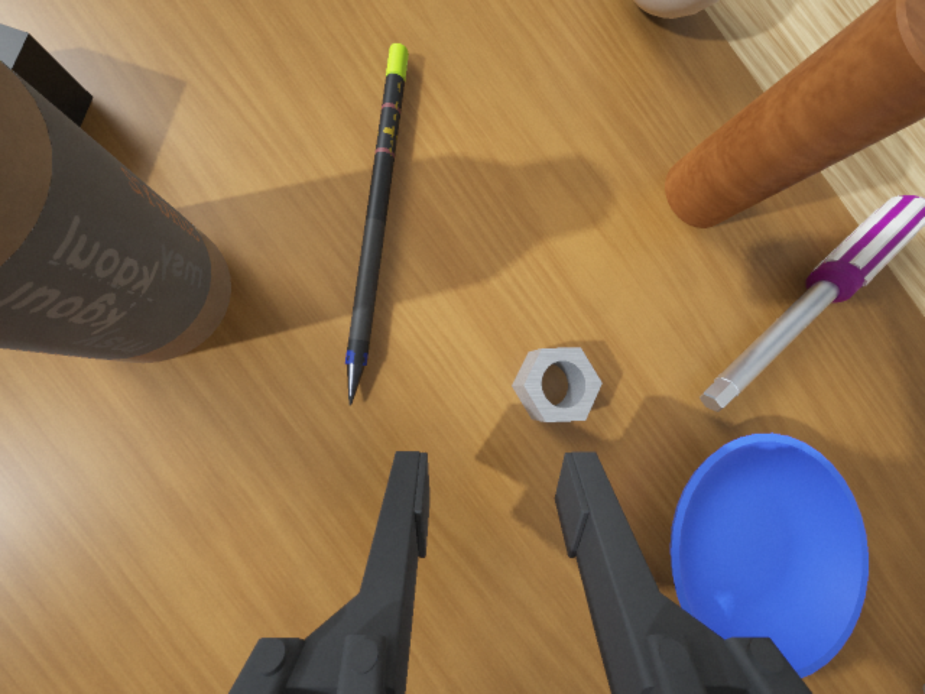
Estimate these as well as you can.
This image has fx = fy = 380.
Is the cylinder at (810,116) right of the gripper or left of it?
Right
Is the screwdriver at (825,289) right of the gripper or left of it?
Right
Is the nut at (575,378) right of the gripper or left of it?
Right
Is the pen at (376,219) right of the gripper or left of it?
Left
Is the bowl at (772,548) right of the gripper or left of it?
Right
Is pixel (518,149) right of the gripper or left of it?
Right
